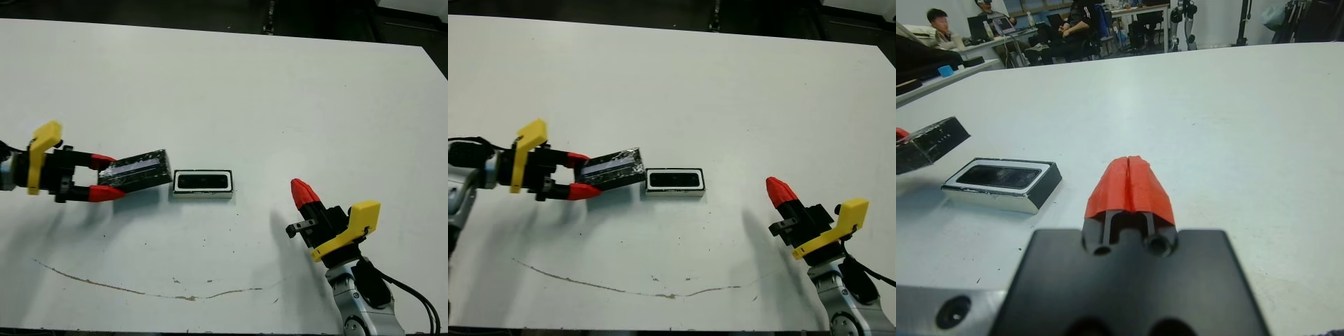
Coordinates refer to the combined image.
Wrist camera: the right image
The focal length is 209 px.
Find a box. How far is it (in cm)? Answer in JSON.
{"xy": [986, 199], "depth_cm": 18.7}
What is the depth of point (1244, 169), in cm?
17.5
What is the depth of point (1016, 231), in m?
0.167
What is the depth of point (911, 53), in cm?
69.2
